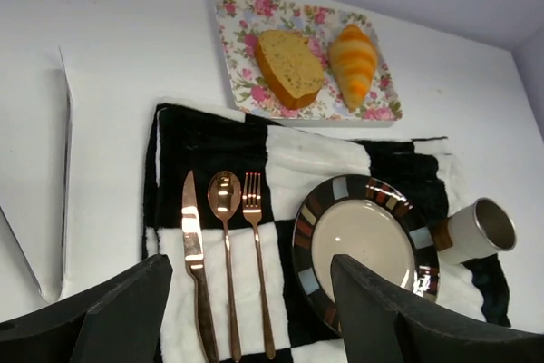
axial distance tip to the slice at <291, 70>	40.4 centimetres
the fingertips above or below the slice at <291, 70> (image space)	Below
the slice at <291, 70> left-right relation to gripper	Right
